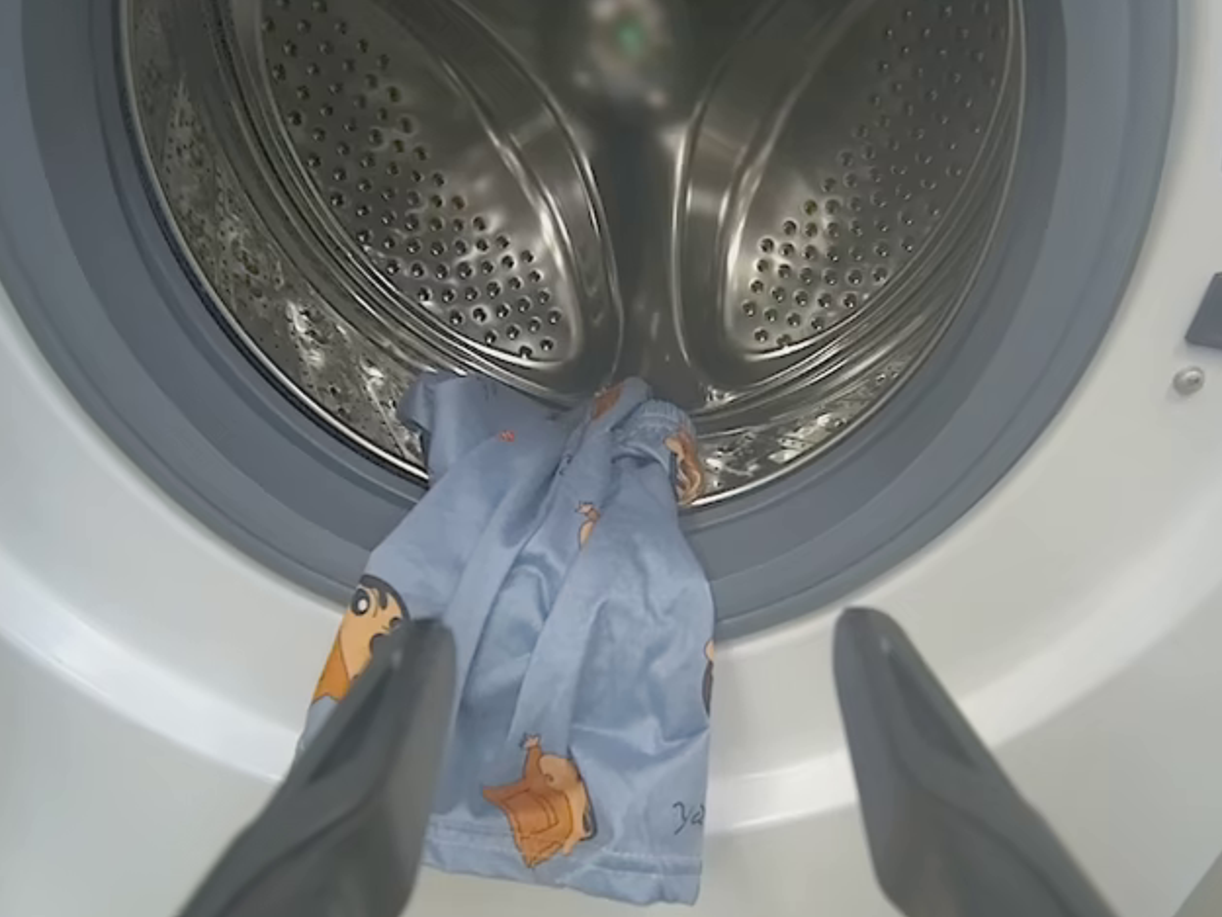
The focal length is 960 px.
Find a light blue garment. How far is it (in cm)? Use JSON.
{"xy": [536, 554], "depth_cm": 31.5}
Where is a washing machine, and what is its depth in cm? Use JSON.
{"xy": [1091, 143], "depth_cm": 24.9}
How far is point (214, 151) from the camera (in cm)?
36.1
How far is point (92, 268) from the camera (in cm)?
27.5
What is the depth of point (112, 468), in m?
0.303
